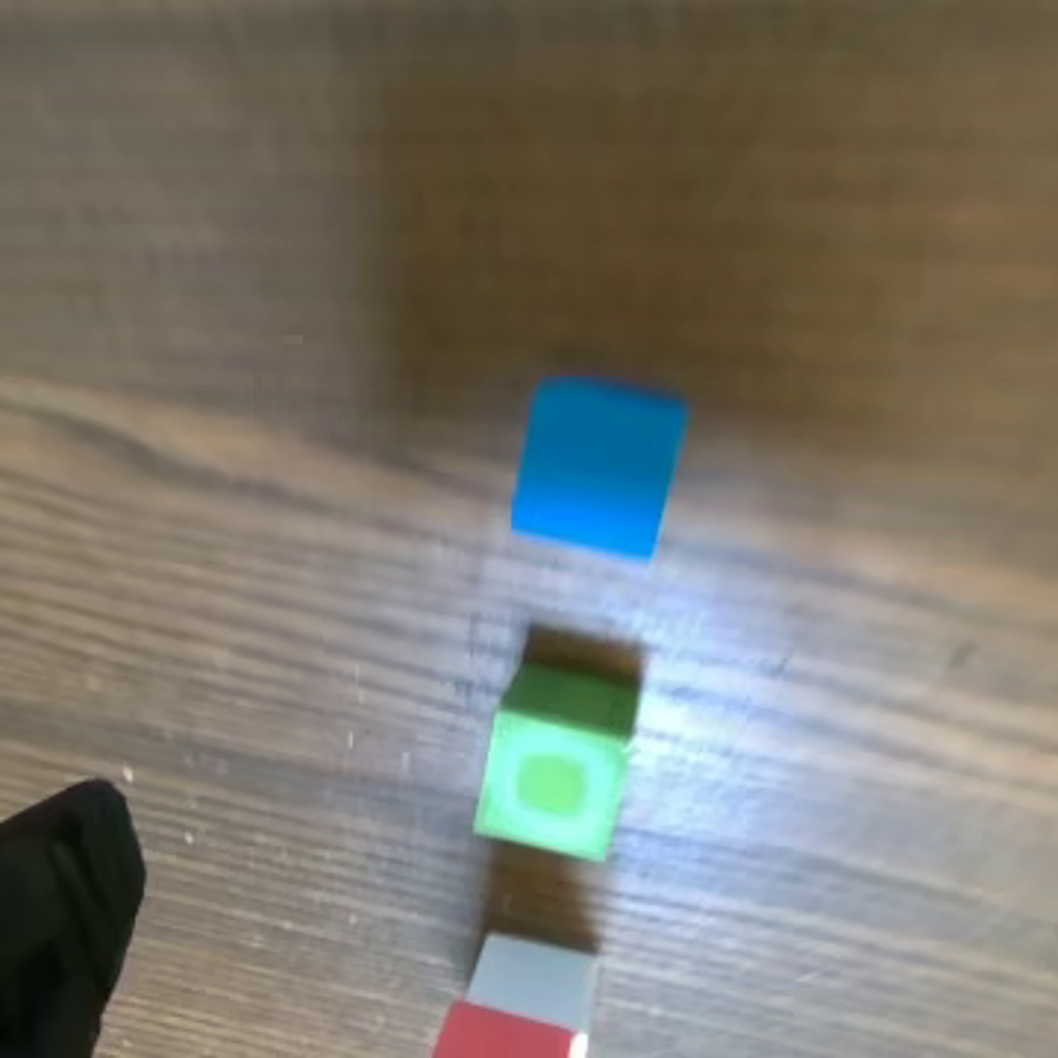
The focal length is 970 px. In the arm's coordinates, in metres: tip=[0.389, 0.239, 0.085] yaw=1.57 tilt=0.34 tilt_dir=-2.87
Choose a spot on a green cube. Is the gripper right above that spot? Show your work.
Green cube: at (568, 709)
Going straight down, the gripper lands at: (654, 607)
Gap right in the picture ≈ -0.015 m
Gap up in the picture ≈ -0.016 m
Picture right, in the arm's axes = (cos(yaw), sin(yaw)) = (cos(1.57), sin(1.57)) = (0.001, 1.000)
Picture up, in the arm's axes = (-sin(yaw), cos(yaw)) = (-1.000, 0.001)
Move = gap right * picture right + gap up * picture up = -0.015 * (0.001, 1.000) + (-0.016) * (-1.000, 0.001) = (0.016, -0.015) m
New position = tip + move = (0.389, 0.239) + (0.016, -0.015) = (0.405, 0.224) m
Length of the move = sqrt(0.016^2 + (-0.015)^2) = 0.022 m
Lined up (within 0.02 m)? 0.022 >= 0.02, so no
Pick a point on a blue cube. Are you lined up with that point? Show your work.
Blue cube: at (601, 424)
Going straight down, the gripper lands at: (654, 607)
Gap right in the picture ≈ -0.009 m
Gap up in the picture ≈ 0.038 m
Picture right, in the arm's axes = (cos(yaw), sin(yaw)) = (cos(1.57), sin(1.57)) = (0.001, 1.000)
Picture up, in the arm's axes = (-sin(yaw), cos(yaw)) = (-1.000, 0.001)
Move = gap right * picture right + gap up * picture up = -0.009 * (0.001, 1.000) + 0.038 * (-1.000, 0.001) = (-0.038, -0.009) m
New position = tip + move = (0.389, 0.239) + (-0.038, -0.009) = (0.351, 0.230) m
Length of the move = sqrt((-0.038)^2 + (-0.009)^2) = 0.039 m
Lined up (within 0.02 m)? 0.039 >= 0.02, so no
